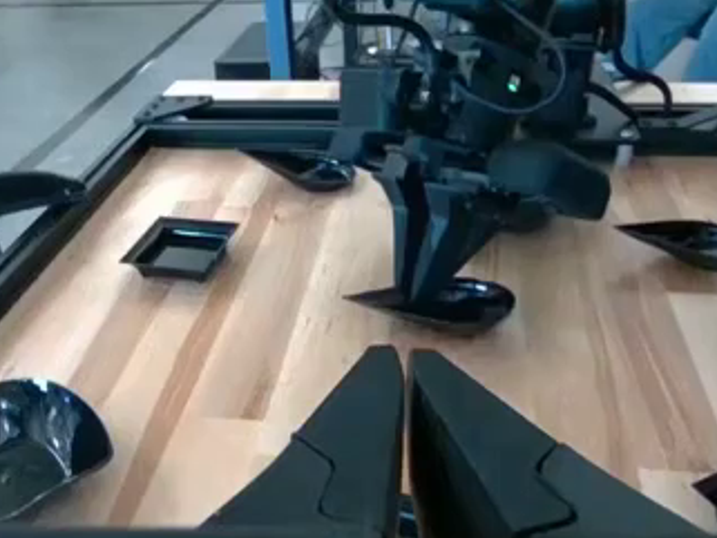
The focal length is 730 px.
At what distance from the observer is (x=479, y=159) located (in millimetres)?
395

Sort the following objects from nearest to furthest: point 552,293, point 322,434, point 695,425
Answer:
point 322,434
point 695,425
point 552,293

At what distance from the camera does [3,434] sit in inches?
13.51

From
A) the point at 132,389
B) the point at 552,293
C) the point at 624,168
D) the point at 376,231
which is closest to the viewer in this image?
the point at 132,389

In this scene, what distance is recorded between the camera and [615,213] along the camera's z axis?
1.780 ft

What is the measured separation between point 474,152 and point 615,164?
0.266m

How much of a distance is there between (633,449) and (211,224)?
321 mm

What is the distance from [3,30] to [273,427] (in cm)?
541.3

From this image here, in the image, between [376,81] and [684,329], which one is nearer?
[376,81]

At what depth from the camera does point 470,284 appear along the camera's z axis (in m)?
0.445

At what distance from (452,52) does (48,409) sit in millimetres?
274

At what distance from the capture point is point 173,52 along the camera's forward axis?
425.4 cm

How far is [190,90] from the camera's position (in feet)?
2.656

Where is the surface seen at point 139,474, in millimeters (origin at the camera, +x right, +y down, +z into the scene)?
(-105, 98, 345)

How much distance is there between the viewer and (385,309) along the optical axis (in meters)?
0.443

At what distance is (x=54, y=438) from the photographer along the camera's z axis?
33.9 centimetres

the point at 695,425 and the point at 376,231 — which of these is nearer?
the point at 695,425

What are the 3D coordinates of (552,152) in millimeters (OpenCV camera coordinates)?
(95, -57, 356)

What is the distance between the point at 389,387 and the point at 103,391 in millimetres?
343

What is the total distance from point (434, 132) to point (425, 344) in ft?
0.398

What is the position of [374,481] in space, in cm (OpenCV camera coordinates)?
(0.1, 1.9, 6.6)

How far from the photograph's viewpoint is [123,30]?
4752mm

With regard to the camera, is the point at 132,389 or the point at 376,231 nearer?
the point at 132,389
